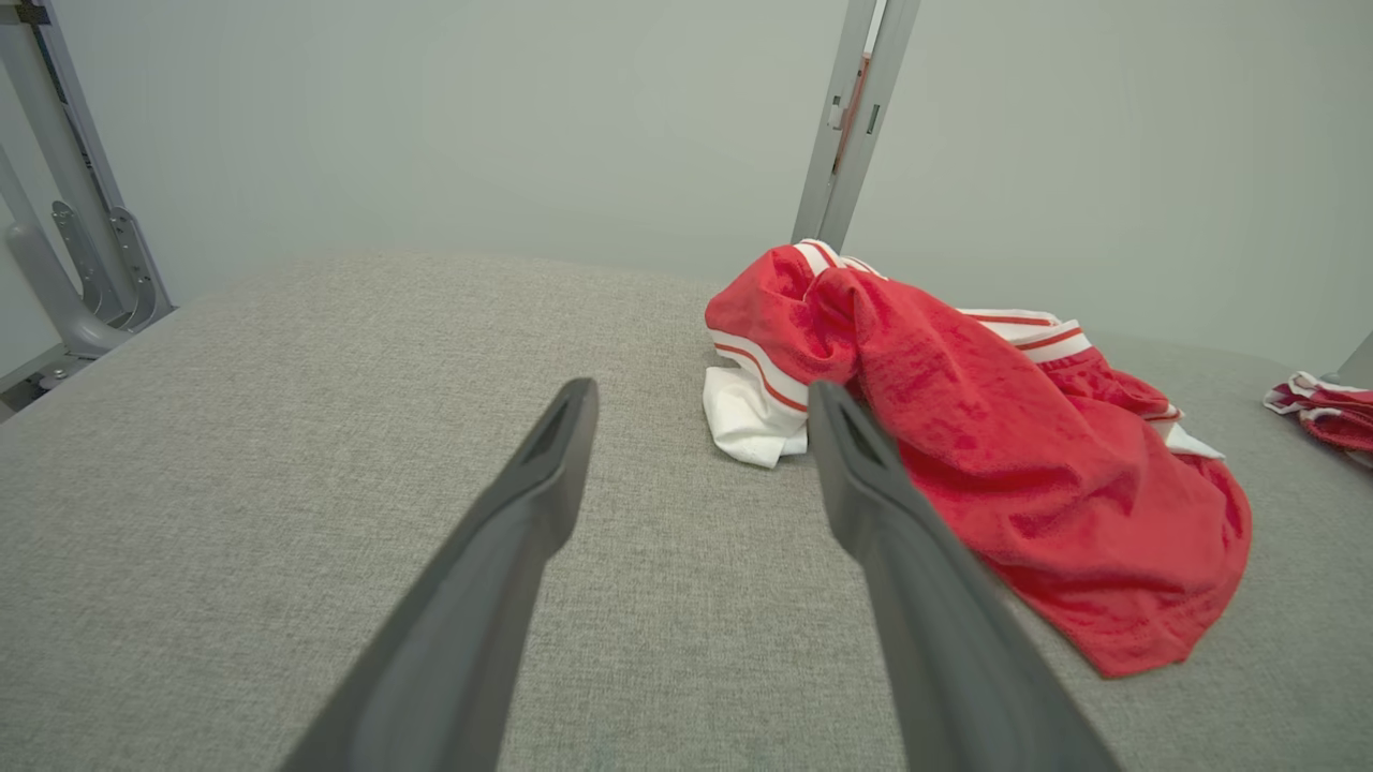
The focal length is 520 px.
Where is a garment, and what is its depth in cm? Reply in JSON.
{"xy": [1079, 491], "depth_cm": 20.4}
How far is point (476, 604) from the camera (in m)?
0.06
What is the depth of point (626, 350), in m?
0.33
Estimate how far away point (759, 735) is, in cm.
16.9
